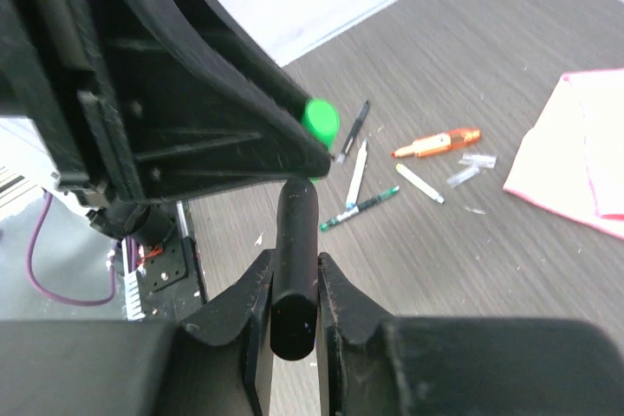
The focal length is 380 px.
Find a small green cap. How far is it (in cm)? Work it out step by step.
Pixel: (320, 121)
Edge pixels: (306, 105), (336, 133)
Apparent size = sqrt((336 - 306)**2 + (133 - 105)**2) = 41 px
Real size ~ 1.8 cm
Distance from the camera = focal length * real size / apparent size = 380 * 1.8 / 41 = 16.7 cm
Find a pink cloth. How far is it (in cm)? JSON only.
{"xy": [593, 165], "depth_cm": 41.8}
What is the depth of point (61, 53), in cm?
10.7
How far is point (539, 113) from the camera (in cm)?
48.4
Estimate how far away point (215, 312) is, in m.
0.09
